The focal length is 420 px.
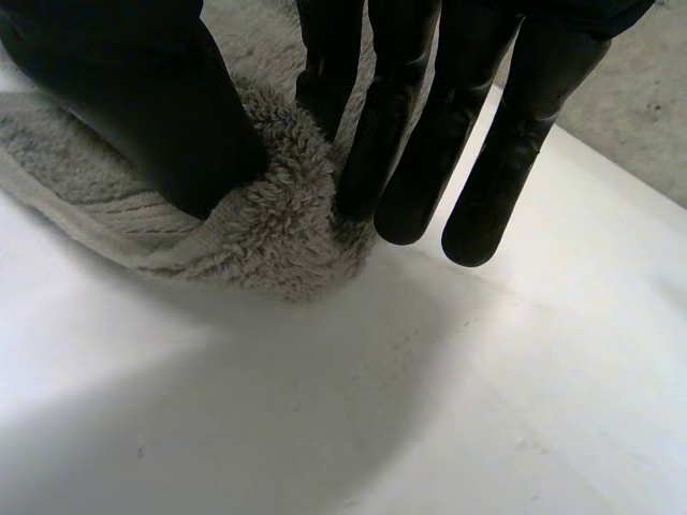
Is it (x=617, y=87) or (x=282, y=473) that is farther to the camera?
(x=617, y=87)

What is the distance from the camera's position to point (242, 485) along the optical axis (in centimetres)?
9.0

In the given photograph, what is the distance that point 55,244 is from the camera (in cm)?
11.6

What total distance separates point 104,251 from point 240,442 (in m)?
0.07

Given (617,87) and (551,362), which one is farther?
(617,87)

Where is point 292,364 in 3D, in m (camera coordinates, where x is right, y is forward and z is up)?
(-0.013, 0.118, -0.031)

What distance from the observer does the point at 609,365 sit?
18.3cm

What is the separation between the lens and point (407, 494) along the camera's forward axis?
104 mm

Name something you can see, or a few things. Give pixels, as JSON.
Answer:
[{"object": "towel", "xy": [259, 225]}]

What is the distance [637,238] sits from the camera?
1.100ft

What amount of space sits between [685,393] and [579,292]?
0.06 meters

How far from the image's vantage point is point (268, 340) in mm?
121

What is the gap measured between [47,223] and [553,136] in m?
0.54

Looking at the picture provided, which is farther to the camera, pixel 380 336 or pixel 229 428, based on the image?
pixel 380 336

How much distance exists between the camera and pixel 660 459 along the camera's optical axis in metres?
0.15

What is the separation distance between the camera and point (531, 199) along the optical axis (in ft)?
0.99

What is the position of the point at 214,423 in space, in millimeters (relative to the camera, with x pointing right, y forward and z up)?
(-29, 98, -39)

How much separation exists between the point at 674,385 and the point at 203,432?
0.687 feet
